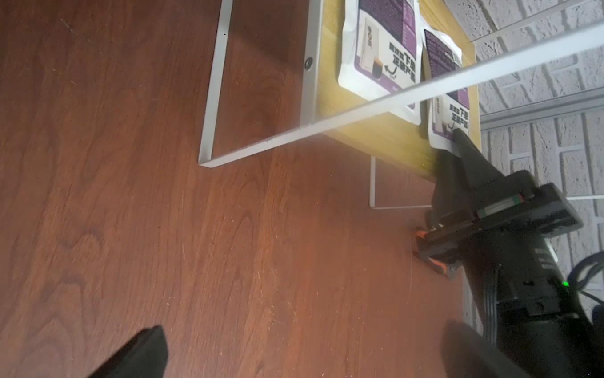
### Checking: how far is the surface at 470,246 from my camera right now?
roughly 0.242 m

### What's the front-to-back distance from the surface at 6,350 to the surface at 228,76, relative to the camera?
roughly 0.114 m

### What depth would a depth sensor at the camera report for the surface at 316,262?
roughly 0.391 m

